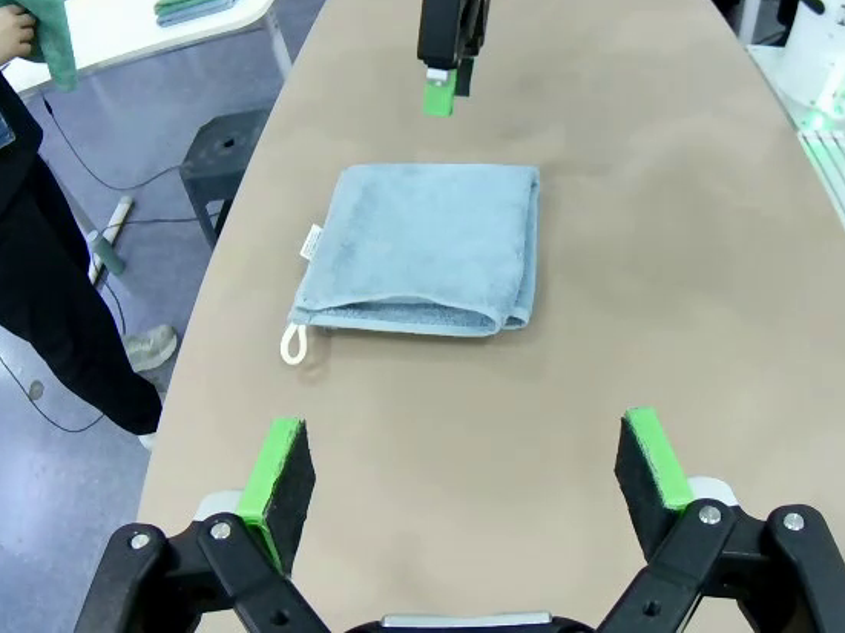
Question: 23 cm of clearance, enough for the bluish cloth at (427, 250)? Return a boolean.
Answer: True

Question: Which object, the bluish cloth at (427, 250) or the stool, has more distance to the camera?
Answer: The stool

